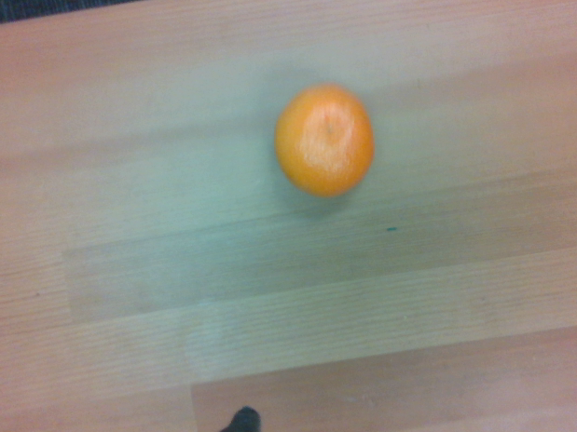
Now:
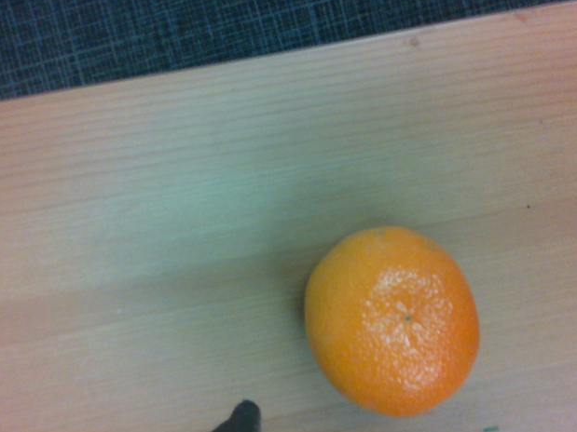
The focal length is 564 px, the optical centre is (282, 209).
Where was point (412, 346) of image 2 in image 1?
[330, 149]
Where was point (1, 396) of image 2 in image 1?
[89, 199]
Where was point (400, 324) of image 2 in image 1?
[324, 136]
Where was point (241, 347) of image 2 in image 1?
[237, 174]
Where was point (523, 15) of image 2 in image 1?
out of view
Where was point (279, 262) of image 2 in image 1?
[261, 121]
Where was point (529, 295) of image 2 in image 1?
[419, 144]
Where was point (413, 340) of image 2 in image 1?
[331, 145]
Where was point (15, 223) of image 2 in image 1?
[99, 93]
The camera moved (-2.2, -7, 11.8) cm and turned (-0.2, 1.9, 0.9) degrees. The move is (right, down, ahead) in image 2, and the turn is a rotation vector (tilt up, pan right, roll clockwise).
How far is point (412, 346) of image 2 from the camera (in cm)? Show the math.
Same point in image 1: (330, 149)
Lens distortion: small
With the camera's turn undone = (330, 149) rotated by (0.2, -1.9, -0.9) degrees = (310, 147)
Parallax in y = 147 - 346 = -199 px
Pixels from centre = 147 - 209 = -62 px
Depth = (focal length * move down - pixels from centre * move ahead) / parallax = (564 * (-7) - (-62) * 11.8) / (-199) = (-3948 - (-731.6)) / (-199) = -3216.4 / (-199) = 16.2 cm
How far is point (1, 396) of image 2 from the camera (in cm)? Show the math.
Same point in image 1: (89, 199)
Lens distortion: small
With the camera's turn undone = (89, 199) rotated by (0.2, -1.9, -0.9) degrees = (68, 200)
Parallax in y = 200 - 396 = -196 px
Pixels from centre = 200 - 209 = -9 px
Depth = (focal length * move down - pixels from centre * move ahead) / parallax = (564 * (-7) - (-9) * 11.8) / (-196) = (-3948 - (-106.2)) / (-196) = -3841.8 / (-196) = 19.6 cm
